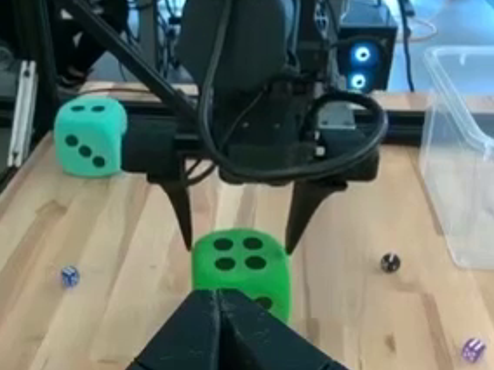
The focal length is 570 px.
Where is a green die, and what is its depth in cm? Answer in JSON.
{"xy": [240, 261], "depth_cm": 46.5}
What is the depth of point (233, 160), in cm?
35.5
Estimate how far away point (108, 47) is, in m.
0.759
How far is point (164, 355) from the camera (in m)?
0.077
